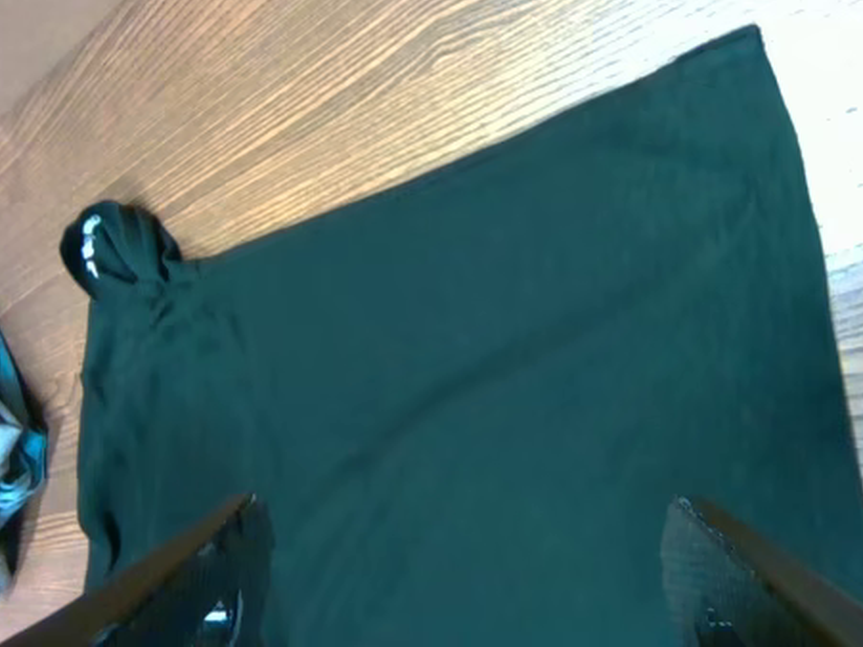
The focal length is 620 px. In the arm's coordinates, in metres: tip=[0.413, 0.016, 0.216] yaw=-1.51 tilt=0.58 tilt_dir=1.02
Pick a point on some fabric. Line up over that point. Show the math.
Fabric: pixel (515, 353)
Spot straight below the gripper: (694, 329)
Offset right in the image ≈ -0.091 m
Offset up in the image ≈ -0.019 m
Image right, in the arm's axes = (cos(yaw), sin(yaw)) = (cos(-1.51), sin(-1.51)) = (0.061, -0.998)
Image up, in the arm's axes = (-sin(yaw), cos(yaw)) = (0.998, 0.061)
Move = offset right * image right + offset up * image up = -0.091 * (0.061, -0.998) + (-0.019) * (0.998, 0.061) = (-0.025, 0.090) m
Target = tip + move = (0.413, 0.016) + (-0.025, 0.090) = (0.388, 0.106) m
Distance to move = sqrt((-0.025)^2 + 0.090^2) = 0.093 m
Lined up before moving (within 0.02 m)? 0.093 >= 0.02, so no
